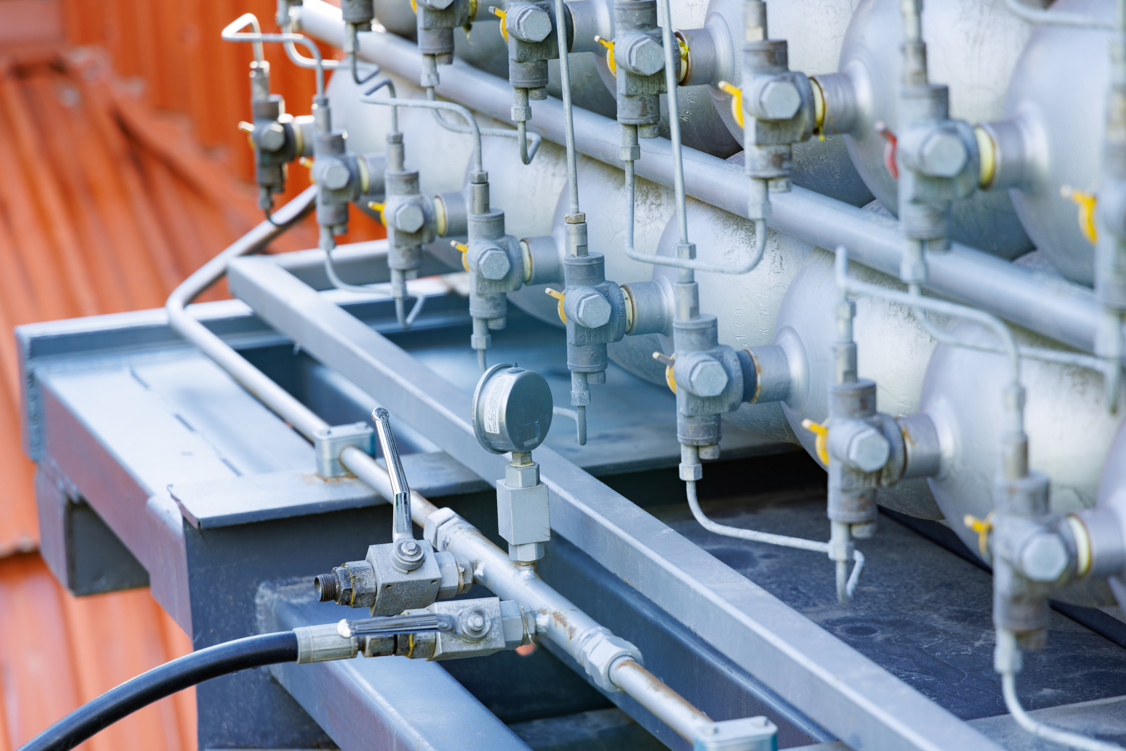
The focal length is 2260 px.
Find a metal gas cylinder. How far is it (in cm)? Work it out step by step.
Location: (875, 361)
Endpoints: (808, 257), (925, 518)
Span in the image = sqrt((925 - 808)^2 + (518 - 257)^2) = 286 px
Physical span: about 26.4 cm
Distance = focal length * physical span / span in the image = 2260 * 26.4 / 286 = 208.6 cm
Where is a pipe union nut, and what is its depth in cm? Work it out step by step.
Location: (607, 658)
Endpoints: (594, 684), (618, 636)
Span in the image = sqrt((618 - 594)^2 + (684 - 636)^2) = 54 px
Physical span: about 4.7 cm
Distance = focal length * physical span / span in the image = 2260 * 4.7 / 54 = 196.7 cm
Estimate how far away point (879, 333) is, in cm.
202.2
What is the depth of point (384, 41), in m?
2.951
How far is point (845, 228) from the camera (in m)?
1.975
